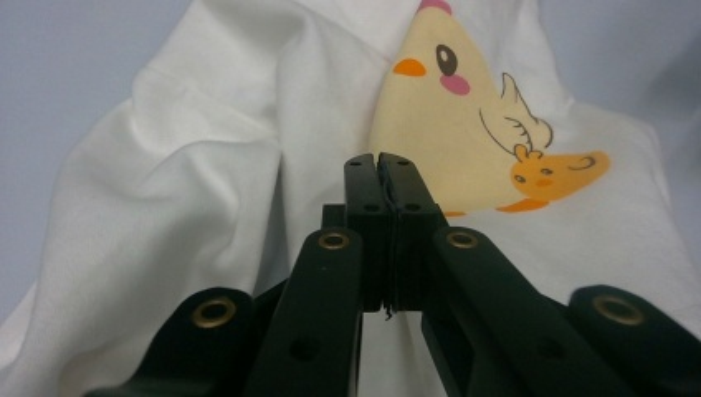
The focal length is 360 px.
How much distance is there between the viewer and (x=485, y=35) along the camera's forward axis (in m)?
0.17

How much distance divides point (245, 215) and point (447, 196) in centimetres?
7.3

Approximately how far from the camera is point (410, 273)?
3.32 inches

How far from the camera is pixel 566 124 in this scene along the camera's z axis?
0.16 meters

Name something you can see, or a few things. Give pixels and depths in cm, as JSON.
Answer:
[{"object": "shirt", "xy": [207, 166], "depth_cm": 10.4}]

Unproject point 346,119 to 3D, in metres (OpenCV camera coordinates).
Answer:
(-0.002, -0.029, 0.133)

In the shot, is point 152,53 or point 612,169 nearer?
point 612,169

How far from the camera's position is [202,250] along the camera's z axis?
9.8cm

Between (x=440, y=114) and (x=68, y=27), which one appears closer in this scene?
(x=440, y=114)

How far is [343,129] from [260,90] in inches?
2.24

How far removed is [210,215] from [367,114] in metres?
0.07

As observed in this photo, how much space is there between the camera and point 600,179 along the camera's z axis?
14.2cm

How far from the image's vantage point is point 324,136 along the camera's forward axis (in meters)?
0.12

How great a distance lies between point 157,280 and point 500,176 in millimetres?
124

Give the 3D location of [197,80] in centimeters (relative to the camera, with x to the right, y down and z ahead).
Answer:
(-7.1, -5.5, 16.5)

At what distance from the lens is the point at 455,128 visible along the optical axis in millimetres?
150

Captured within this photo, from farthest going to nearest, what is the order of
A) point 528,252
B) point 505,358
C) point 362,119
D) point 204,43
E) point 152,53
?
1. point 152,53
2. point 204,43
3. point 362,119
4. point 528,252
5. point 505,358

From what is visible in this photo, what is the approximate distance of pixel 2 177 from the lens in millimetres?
162
